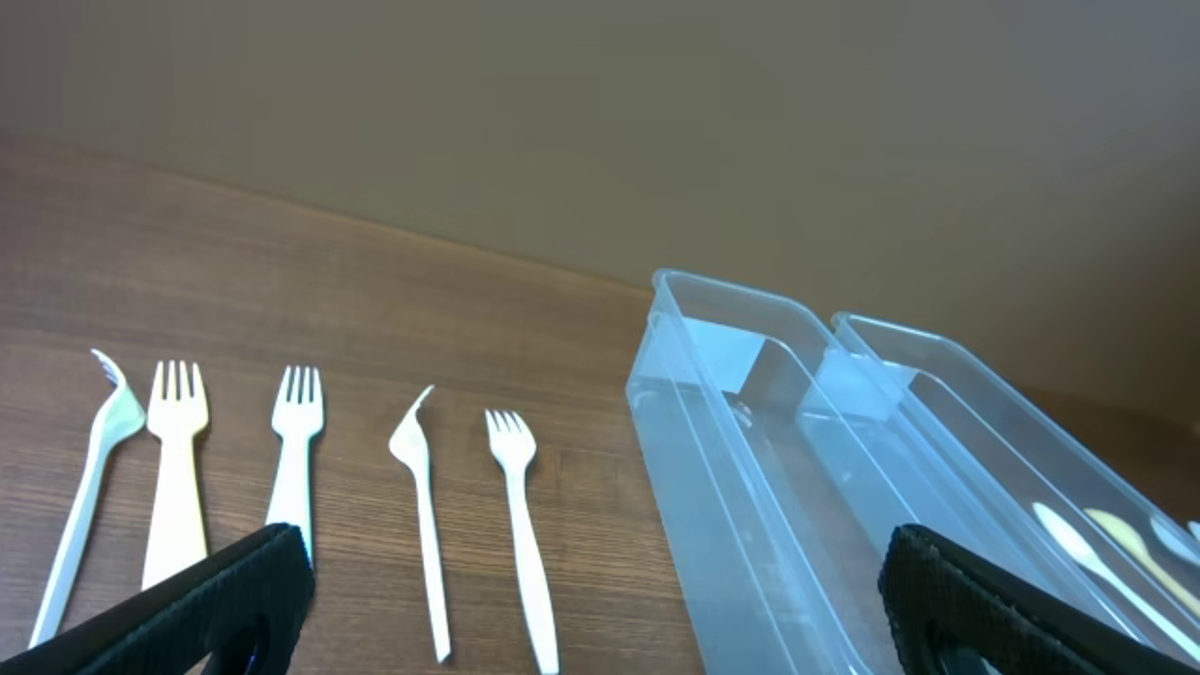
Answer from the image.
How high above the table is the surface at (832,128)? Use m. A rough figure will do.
0.21m
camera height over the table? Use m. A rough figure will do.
0.25m
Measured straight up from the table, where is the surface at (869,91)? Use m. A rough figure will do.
0.26m
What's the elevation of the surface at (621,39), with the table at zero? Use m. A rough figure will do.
0.22m
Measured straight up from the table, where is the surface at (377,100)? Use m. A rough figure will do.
0.11m
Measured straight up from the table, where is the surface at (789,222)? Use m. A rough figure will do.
0.11m
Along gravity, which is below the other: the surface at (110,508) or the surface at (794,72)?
The surface at (110,508)
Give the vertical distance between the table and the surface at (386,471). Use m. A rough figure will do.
0.00m
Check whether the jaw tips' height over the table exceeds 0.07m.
Yes
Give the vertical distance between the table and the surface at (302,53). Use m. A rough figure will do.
0.13m
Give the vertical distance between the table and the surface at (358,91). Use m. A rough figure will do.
0.12m
